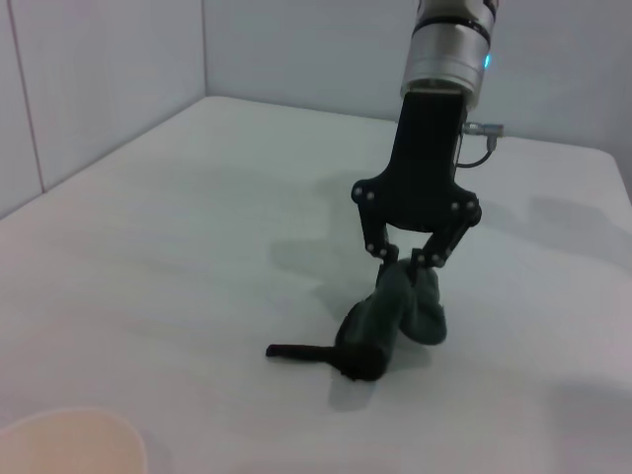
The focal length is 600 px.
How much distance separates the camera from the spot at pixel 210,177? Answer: about 0.676 m
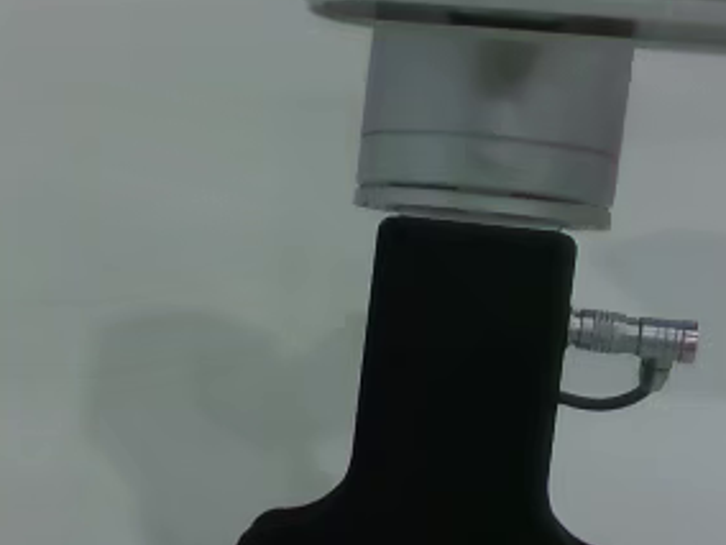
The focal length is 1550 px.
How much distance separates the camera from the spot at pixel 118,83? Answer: about 0.755 m
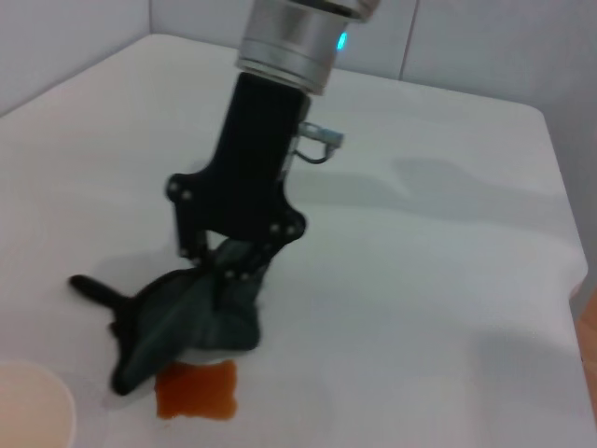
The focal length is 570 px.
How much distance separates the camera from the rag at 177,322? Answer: about 0.343 m
